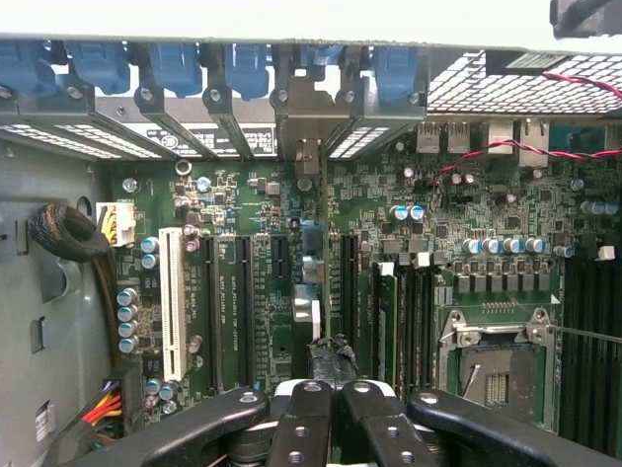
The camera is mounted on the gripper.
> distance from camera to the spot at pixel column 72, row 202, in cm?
It's about 19.4 cm away.
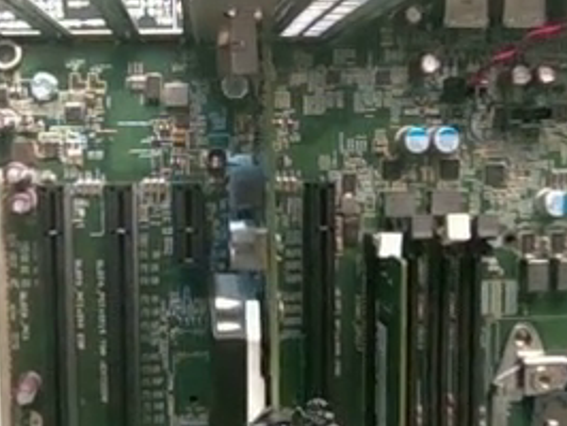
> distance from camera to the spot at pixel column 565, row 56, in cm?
It's about 27.0 cm away.
